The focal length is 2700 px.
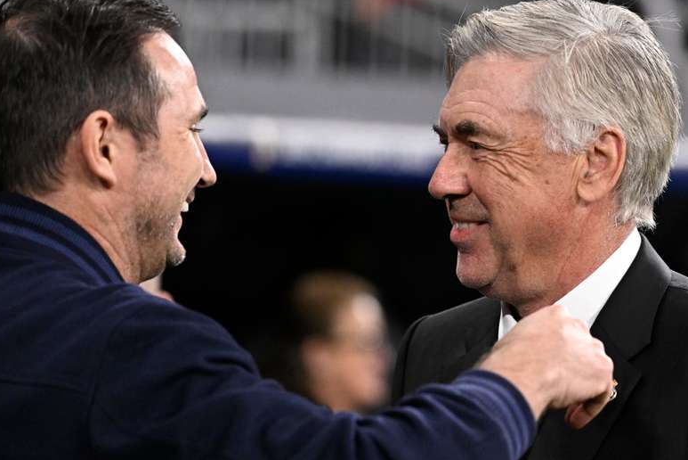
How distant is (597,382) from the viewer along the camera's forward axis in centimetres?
450

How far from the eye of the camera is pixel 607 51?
539 centimetres

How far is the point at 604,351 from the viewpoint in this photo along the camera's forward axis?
506 centimetres

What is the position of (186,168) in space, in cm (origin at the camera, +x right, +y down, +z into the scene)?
(-29, -11, 492)

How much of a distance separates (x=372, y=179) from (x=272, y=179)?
3.45 m

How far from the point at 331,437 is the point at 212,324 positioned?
12.8 inches

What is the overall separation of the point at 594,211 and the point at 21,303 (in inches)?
61.3

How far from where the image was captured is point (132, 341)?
414 centimetres

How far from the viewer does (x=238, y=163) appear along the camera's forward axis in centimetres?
1460

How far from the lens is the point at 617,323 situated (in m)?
5.29

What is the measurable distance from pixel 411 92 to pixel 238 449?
11.7 meters

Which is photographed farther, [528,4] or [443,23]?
[443,23]

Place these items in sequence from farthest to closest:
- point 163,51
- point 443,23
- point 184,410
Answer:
point 443,23 → point 163,51 → point 184,410

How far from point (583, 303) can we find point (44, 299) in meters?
1.50

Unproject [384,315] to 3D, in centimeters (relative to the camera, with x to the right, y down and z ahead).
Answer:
(26, 55, 1734)

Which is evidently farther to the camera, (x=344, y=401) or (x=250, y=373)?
(x=344, y=401)

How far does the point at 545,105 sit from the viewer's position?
5409 mm

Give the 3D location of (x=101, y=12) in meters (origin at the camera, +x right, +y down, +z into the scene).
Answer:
(-0.43, -0.38, 4.76)

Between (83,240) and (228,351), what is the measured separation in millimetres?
509

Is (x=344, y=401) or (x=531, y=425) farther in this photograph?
(x=344, y=401)

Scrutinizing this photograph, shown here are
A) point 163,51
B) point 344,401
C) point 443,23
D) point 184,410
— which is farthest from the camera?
point 443,23

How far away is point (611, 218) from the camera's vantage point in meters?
5.53

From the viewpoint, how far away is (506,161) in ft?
18.0
